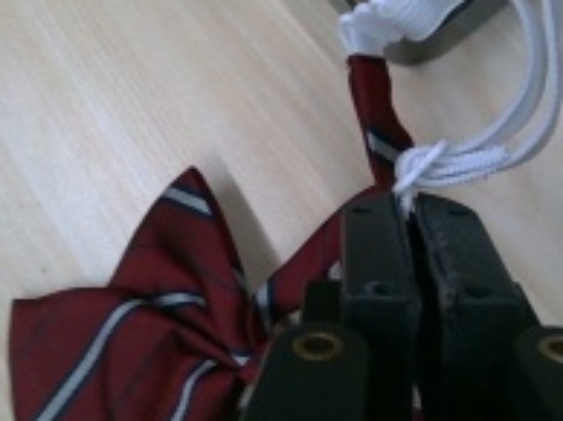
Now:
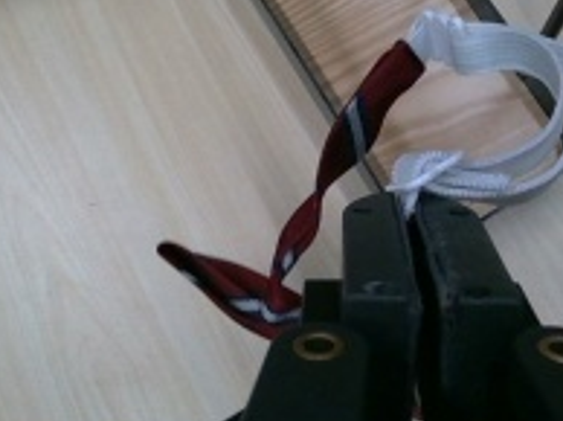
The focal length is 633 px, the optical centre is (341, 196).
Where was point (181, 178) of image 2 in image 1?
[58, 20]
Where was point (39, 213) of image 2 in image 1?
out of view
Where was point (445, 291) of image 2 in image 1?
on the gripper
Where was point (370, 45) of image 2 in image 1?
out of view
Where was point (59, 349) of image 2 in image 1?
out of view
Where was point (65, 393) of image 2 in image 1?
out of view
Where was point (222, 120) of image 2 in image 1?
out of view
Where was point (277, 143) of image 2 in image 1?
out of view
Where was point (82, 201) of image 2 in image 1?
out of view
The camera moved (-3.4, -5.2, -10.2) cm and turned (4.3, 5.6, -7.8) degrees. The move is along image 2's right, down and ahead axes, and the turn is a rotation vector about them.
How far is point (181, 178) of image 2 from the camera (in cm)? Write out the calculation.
Match in image 1: (58, 20)
Lens distortion: small
With the camera's turn undone = (58, 20) rotated by (-4.3, -5.6, 7.8) degrees = (12, 21)
Shift in x = 12 - 181 = -169 px
Pixels from centre = 12 - 341 = -329 px
Depth = (focal length * move right - pixels from centre * move ahead) / shift = (633 * (-3.4) - (-329) * (-10.2)) / (-169) = (-2152.2 - 3355.8) / (-169) = -5508 / (-169) = 32.6 cm
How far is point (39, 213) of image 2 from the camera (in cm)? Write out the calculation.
Match in image 1: out of view, so can't triangulate
Estimated depth: about 32.0 cm
